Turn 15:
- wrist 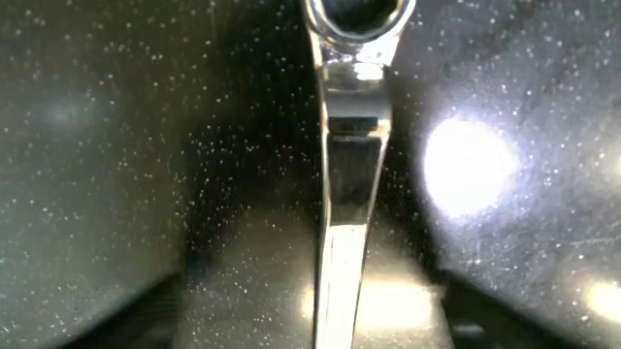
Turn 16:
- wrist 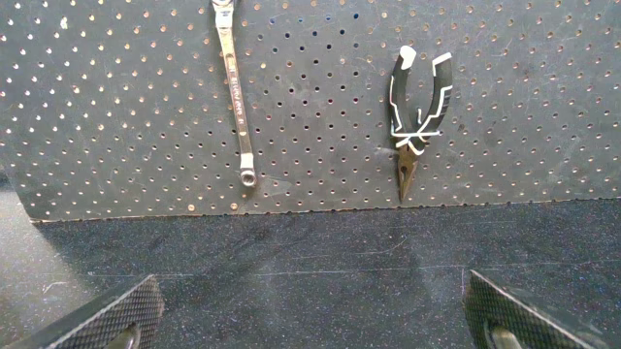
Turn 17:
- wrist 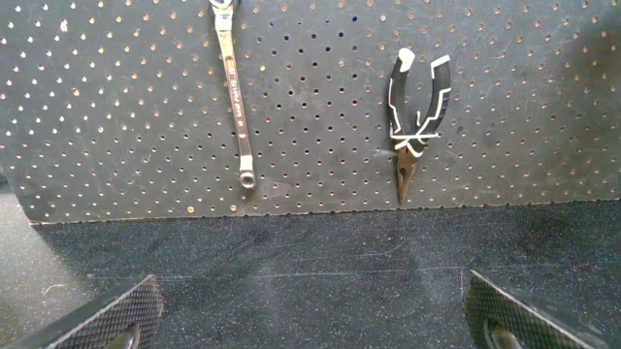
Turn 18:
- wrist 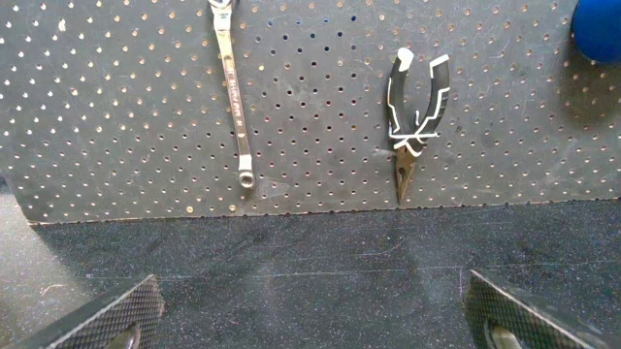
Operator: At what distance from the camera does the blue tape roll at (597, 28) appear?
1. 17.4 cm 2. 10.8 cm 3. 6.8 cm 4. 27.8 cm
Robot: 4
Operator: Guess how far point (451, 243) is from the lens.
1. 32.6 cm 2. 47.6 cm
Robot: 1
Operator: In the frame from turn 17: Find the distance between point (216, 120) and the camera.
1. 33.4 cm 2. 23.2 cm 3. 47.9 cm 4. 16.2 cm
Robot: 1
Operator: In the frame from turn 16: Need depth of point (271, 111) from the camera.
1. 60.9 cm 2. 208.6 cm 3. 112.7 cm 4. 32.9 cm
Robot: 4
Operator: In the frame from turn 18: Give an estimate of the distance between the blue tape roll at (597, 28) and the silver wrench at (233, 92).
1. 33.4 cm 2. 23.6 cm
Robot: 1
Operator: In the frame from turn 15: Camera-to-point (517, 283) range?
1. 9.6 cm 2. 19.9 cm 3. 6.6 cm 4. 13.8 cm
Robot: 1
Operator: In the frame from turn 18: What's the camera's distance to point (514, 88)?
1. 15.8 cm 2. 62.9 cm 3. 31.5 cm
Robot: 3
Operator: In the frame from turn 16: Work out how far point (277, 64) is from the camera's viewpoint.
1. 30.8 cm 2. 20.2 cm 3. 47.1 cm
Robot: 1
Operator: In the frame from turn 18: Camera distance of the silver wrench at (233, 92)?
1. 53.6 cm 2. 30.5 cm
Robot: 2
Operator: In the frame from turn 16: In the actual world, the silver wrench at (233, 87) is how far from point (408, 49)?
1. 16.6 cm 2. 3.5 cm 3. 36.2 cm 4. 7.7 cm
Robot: 1
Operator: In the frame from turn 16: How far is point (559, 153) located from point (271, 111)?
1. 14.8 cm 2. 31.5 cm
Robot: 2
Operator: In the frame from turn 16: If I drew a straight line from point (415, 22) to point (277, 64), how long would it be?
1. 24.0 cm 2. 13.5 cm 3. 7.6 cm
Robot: 2
